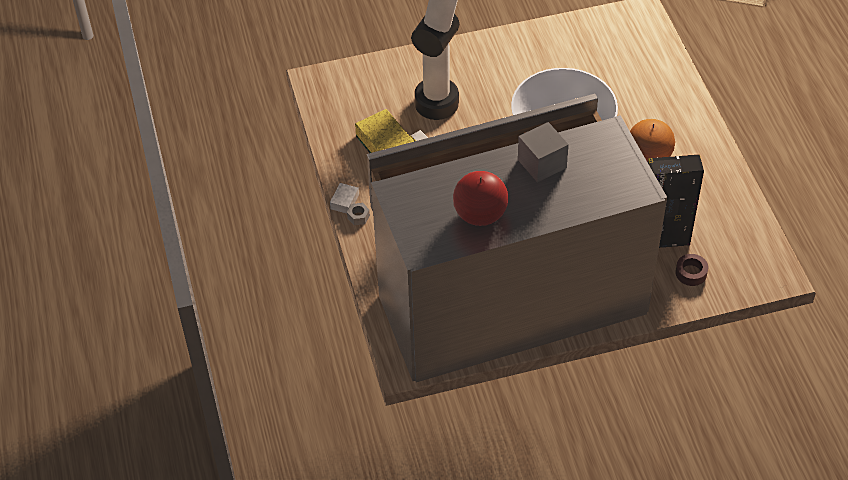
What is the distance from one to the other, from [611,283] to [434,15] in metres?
0.533

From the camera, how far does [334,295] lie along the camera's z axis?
137.61 inches

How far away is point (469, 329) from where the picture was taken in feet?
7.496

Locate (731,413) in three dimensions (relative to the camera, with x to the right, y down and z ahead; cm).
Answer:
(65.1, 36.8, 328.5)

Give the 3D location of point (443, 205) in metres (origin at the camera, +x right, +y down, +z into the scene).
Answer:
(0.028, -0.049, 2.199)

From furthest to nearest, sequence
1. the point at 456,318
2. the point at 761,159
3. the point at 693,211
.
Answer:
the point at 761,159, the point at 693,211, the point at 456,318

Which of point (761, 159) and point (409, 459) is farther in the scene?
point (761, 159)

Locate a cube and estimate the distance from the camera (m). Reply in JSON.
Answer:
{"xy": [542, 152], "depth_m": 2.189}

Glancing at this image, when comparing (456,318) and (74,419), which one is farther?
(74,419)

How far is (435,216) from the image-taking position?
2187 mm

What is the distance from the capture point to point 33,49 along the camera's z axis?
13.115 ft

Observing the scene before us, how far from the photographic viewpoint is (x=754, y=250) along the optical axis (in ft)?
8.170

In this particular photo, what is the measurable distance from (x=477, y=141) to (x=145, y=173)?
1.599 metres

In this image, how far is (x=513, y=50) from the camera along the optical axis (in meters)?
2.778

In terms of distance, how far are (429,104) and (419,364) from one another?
0.539 metres

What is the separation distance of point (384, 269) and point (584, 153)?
34.5 cm

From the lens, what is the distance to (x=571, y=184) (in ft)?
7.278

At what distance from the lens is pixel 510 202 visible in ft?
7.217
